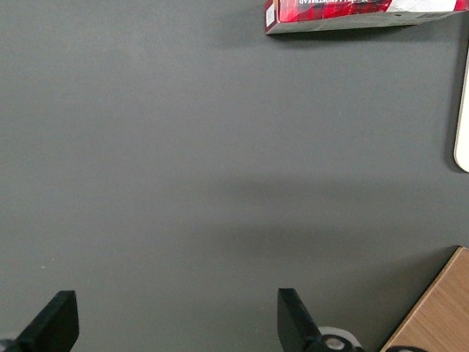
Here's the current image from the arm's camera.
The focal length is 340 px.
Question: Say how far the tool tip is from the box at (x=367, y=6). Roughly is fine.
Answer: Approximately 15 inches

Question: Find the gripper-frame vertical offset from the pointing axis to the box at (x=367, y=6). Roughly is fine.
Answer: 8 inches up

